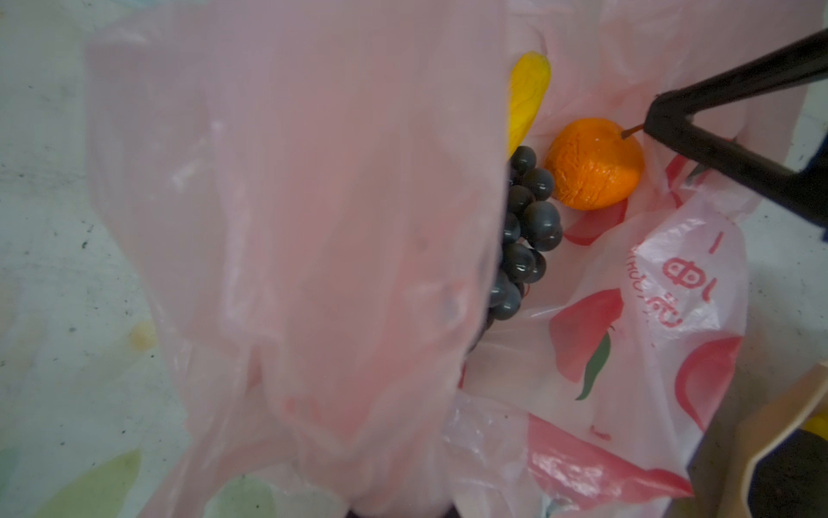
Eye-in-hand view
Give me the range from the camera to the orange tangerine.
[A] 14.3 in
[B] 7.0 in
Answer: [B]
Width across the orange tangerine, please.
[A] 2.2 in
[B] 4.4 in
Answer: [A]
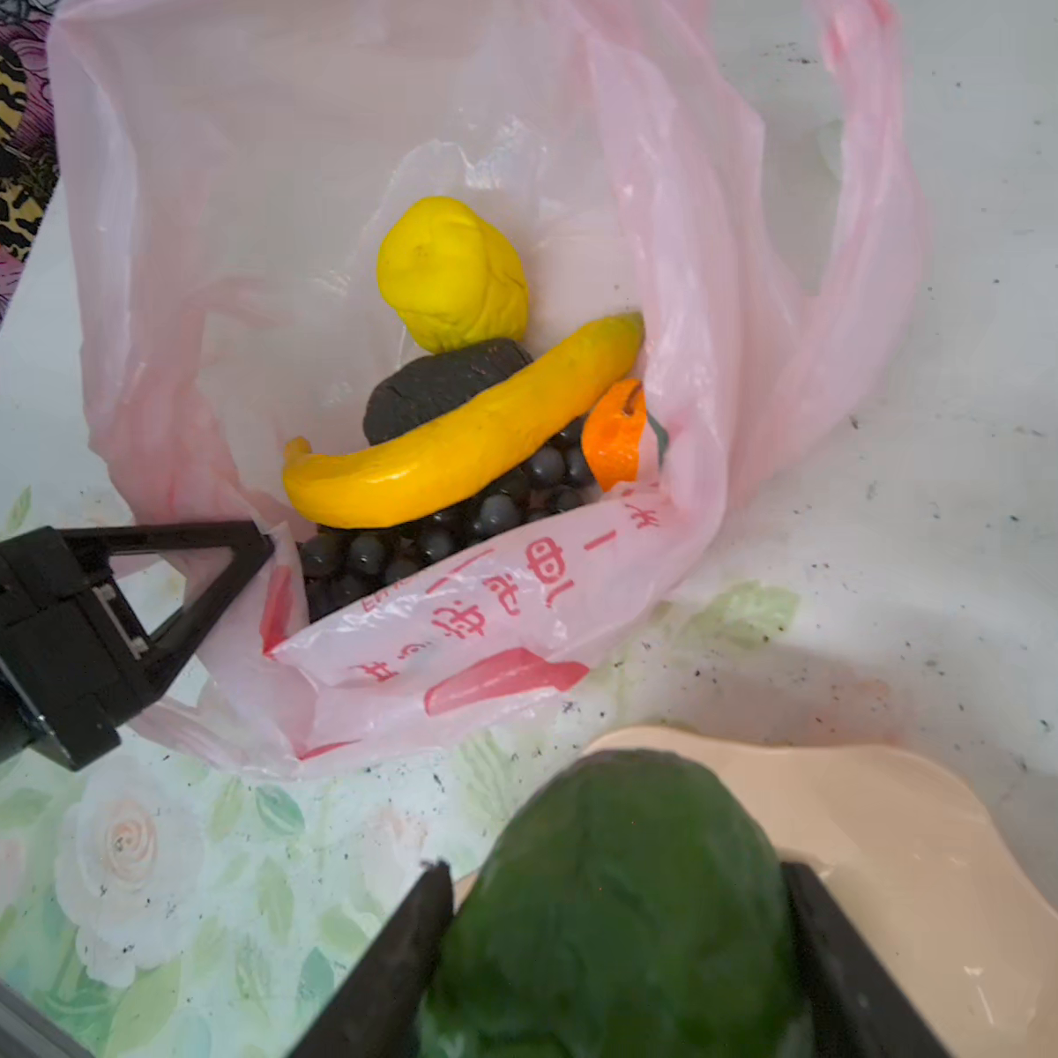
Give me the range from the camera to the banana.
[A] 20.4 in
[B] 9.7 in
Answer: [B]
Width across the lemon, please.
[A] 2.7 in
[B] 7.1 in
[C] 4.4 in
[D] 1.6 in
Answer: [A]
